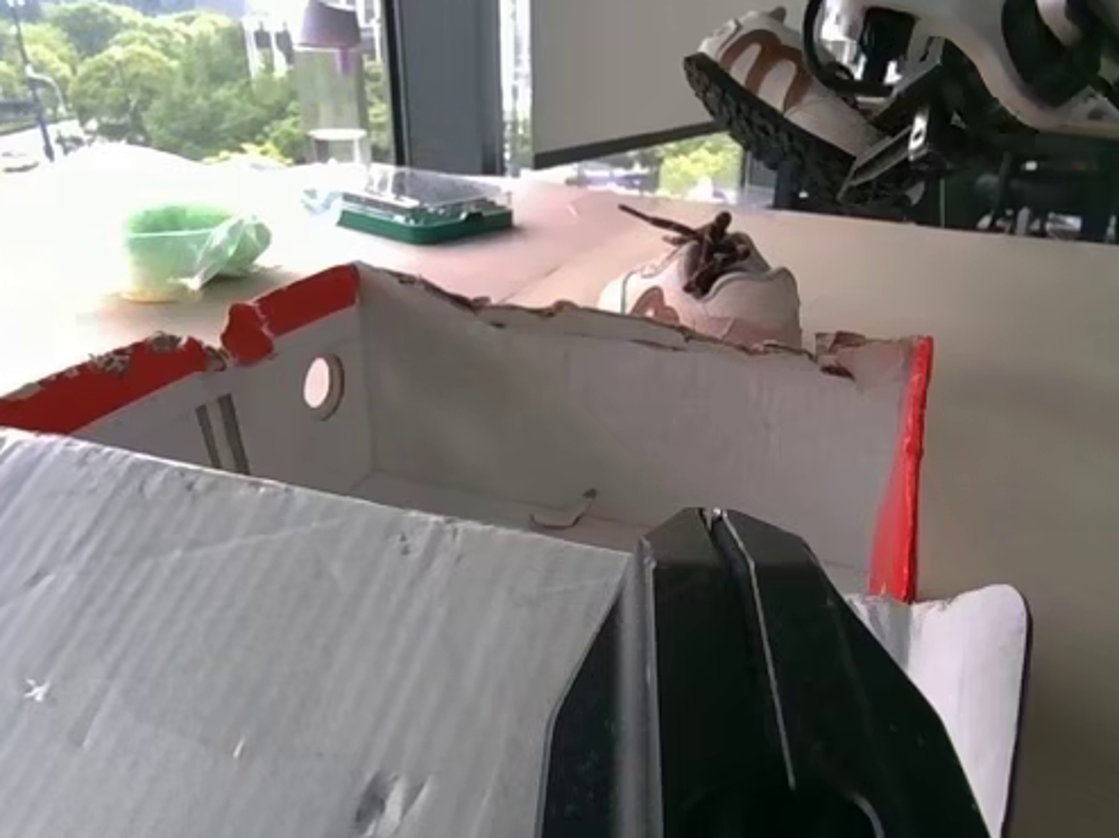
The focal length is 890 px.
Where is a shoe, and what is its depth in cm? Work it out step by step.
Position in the image: (750, 78)
Endpoints: (720, 28), (841, 186)
Size in pixels = √((841 − 720)² + (186 − 28)²) = 199 px
True size ≈ 8.0 cm
Depth = focal length × true size ÷ size in pixels = 890 × 8.0 ÷ 199 = 35.8 cm
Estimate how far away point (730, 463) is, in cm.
28.5
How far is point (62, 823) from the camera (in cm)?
10.8
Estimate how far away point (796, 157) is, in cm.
36.4
